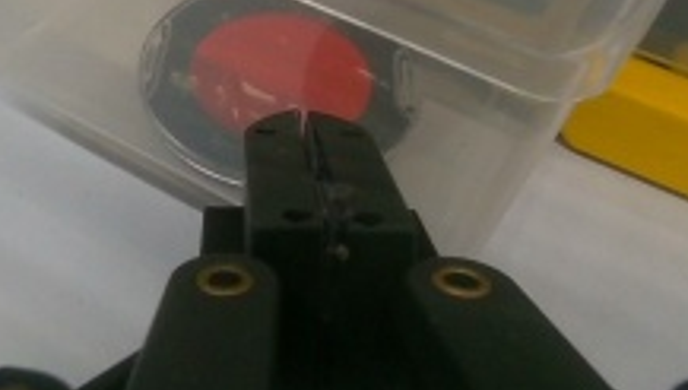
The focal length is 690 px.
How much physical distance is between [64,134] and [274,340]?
12.7 cm

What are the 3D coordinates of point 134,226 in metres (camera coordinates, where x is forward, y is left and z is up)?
(0.158, 0.049, -0.008)

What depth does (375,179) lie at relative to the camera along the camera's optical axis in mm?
89

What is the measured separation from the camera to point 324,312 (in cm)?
7.8

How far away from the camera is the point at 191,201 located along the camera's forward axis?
0.536 feet

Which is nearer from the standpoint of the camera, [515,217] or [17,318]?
[17,318]

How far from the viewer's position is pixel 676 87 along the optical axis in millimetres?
179

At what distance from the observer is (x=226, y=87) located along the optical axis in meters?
0.127

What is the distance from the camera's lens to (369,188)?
3.41 inches

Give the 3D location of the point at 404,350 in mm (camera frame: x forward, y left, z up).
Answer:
(74, -6, -16)

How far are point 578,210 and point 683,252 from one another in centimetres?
2.5

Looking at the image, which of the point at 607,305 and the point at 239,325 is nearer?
the point at 239,325

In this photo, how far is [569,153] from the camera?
0.195 meters

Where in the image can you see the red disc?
(277,74)

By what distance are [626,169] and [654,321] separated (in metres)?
0.044

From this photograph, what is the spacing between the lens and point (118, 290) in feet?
0.483

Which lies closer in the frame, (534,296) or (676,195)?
(534,296)

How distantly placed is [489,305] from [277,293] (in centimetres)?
2.1
